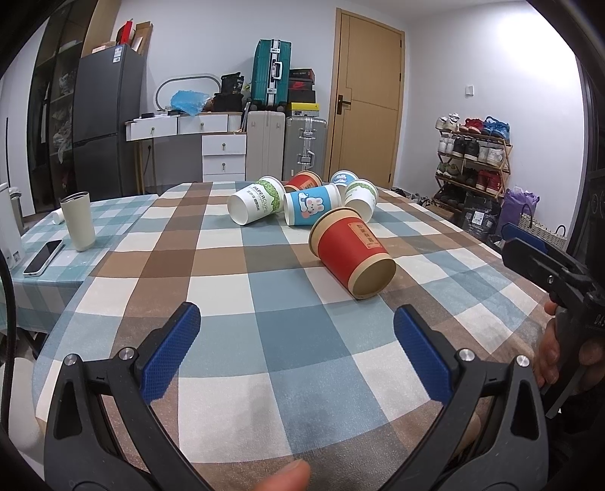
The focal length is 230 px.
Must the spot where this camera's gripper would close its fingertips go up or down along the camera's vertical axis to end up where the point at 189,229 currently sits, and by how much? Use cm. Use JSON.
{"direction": "up", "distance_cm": 5.5}

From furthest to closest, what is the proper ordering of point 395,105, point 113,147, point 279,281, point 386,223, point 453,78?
point 395,105, point 453,78, point 113,147, point 386,223, point 279,281

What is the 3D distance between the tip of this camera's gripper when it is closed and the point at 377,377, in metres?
0.099

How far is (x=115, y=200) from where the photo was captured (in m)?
0.790

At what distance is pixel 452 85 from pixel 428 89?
433mm

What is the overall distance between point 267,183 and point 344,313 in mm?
274

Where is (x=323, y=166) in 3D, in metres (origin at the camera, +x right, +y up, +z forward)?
(0.238, 0.652, 1.956)

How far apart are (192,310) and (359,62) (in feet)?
10.660

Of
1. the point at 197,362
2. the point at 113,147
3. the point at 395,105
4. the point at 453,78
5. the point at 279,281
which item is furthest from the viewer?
the point at 395,105

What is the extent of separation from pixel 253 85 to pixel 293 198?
180.5 cm

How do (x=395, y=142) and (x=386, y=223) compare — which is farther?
(x=395, y=142)

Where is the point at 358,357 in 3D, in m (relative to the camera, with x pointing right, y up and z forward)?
(0.052, -0.097, 0.171)

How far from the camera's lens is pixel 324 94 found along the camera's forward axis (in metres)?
2.277

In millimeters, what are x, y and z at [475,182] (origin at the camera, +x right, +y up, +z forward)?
(1538, 503, 1523)

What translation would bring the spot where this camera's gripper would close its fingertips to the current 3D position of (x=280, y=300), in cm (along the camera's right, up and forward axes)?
(-1.6, -2.7, 10.4)

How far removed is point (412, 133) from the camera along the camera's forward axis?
2.653 m

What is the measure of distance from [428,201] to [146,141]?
2959mm

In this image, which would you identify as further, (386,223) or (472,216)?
(472,216)

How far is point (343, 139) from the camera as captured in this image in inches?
101.05

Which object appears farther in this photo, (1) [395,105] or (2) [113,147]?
(1) [395,105]

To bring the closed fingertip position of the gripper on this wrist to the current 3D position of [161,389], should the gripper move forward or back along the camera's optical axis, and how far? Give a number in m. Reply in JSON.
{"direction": "back", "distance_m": 0.069}

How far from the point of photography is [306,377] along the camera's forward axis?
15.3 centimetres

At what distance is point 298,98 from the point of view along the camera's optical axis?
1813 millimetres

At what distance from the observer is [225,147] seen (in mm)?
1693

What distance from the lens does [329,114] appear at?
2398 millimetres

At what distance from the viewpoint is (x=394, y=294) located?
0.248 m

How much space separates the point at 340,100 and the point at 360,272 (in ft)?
9.121
